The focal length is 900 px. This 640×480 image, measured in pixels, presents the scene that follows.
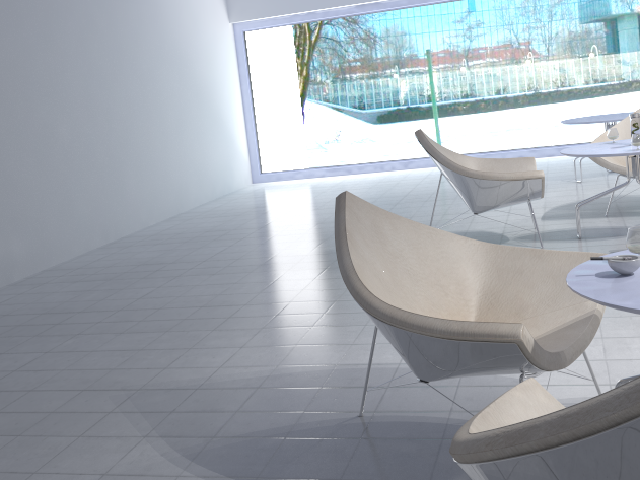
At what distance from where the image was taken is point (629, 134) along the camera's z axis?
6.55 metres

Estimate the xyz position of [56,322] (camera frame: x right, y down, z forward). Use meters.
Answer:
(-1.45, 0.45, 4.88)

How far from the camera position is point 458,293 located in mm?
3004

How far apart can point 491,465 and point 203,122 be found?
8794mm

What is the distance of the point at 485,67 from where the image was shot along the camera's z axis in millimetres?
11936

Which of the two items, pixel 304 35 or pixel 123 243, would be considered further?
pixel 304 35

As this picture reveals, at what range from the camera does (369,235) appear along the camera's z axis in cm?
287

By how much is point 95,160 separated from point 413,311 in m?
5.20

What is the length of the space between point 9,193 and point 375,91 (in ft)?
23.0

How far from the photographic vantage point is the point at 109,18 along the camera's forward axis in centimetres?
783

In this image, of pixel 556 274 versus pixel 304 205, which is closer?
pixel 556 274

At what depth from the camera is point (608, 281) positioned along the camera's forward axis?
7.57ft

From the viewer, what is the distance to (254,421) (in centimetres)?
310

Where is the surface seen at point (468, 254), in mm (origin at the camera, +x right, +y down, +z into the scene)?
(497, 46, 3083)

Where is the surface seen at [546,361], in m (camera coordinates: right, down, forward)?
(0.58, 0.31, 2.38)

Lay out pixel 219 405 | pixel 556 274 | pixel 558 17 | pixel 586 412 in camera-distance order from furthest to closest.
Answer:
1. pixel 558 17
2. pixel 219 405
3. pixel 556 274
4. pixel 586 412

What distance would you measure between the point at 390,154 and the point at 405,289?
383 inches

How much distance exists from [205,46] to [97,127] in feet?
9.39

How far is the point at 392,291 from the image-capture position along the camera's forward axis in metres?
2.78

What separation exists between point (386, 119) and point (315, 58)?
4.29 feet

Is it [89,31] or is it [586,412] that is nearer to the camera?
[586,412]

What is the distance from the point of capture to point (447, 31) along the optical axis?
12.0 m

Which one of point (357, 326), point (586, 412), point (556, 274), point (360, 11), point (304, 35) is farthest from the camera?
point (304, 35)
